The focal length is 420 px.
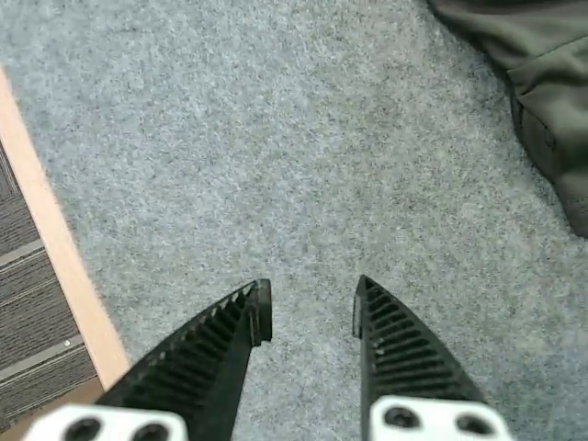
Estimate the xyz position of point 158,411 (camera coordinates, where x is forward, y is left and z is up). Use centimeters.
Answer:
(8.0, 2.4, -3.7)

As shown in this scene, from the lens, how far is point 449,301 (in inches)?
8.08

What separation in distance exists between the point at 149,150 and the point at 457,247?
16.2cm

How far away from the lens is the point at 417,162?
8.20 inches

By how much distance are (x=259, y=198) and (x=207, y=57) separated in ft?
0.254

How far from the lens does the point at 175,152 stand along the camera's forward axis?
21.4 cm

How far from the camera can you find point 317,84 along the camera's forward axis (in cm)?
21.2

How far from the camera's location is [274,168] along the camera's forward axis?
21.2cm

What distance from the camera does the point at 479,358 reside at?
204mm

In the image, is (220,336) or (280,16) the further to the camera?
(280,16)

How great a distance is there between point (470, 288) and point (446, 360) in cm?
12.6

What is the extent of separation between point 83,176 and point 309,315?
0.135m

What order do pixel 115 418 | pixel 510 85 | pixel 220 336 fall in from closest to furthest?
pixel 115 418
pixel 220 336
pixel 510 85

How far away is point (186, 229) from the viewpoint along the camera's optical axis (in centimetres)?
21.3

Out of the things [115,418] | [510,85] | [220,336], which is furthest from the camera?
[510,85]

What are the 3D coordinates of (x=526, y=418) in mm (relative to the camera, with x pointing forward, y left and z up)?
(201, -117, -97)

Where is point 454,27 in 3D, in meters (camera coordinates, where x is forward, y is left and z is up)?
(0.207, -0.084, 0.094)

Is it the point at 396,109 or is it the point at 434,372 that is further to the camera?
the point at 396,109

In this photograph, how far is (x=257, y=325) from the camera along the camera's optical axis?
12.2 centimetres

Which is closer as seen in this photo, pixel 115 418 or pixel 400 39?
pixel 115 418

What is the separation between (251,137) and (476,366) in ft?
0.517

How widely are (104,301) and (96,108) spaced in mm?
99

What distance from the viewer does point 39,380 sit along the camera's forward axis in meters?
0.844
